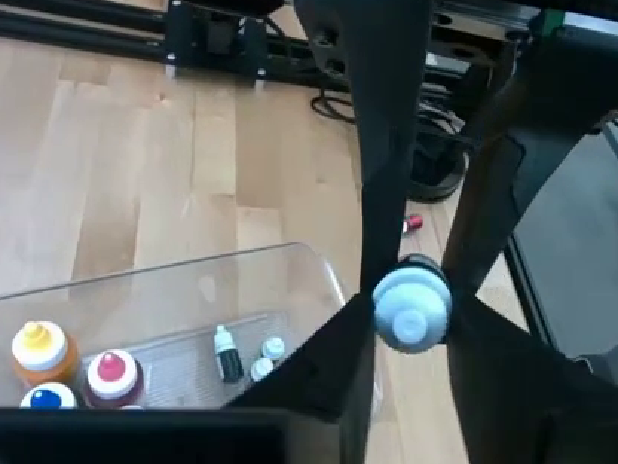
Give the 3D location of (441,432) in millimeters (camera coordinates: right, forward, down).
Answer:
(128, 451, 192)

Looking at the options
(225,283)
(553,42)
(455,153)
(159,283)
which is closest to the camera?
(553,42)

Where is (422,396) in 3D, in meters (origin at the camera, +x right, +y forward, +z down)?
(0.113, 0.466, 0.162)

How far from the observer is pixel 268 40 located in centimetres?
65.1

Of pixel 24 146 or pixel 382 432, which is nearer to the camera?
pixel 382 432

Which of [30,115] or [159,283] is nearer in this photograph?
[159,283]

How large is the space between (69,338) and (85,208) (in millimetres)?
188

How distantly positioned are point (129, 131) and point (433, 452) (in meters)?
0.456

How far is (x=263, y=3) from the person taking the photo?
0.140 m

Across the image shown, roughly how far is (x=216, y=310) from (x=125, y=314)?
0.080 m

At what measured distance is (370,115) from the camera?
116 mm

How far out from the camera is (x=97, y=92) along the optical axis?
56.6 centimetres

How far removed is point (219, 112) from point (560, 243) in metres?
1.680

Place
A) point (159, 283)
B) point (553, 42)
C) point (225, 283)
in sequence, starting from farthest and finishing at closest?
1. point (225, 283)
2. point (159, 283)
3. point (553, 42)

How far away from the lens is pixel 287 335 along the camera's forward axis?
466 mm

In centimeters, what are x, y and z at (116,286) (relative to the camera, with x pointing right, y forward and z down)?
(-13.4, 35.7, 3.8)

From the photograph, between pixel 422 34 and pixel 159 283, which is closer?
pixel 422 34

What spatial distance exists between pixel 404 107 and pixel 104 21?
2.043 feet

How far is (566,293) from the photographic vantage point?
5.549ft

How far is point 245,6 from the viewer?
0.470 ft

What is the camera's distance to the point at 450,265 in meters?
0.126

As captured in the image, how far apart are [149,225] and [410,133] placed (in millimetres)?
418

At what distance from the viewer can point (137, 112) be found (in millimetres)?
567
